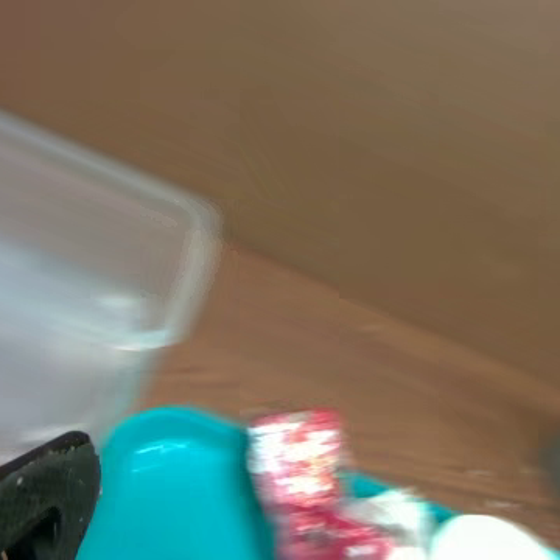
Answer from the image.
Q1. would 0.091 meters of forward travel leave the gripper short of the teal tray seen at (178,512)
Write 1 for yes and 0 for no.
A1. 1

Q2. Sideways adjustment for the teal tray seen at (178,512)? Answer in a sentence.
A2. The lateral move that lines the hand up with the teal tray seen at (178,512) is 0.092 meters left.

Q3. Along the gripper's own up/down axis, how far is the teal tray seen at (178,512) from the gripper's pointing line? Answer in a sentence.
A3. The tool-frame vertical offset from the gripper line to the teal tray seen at (178,512) comes out to 0.171 meters down.

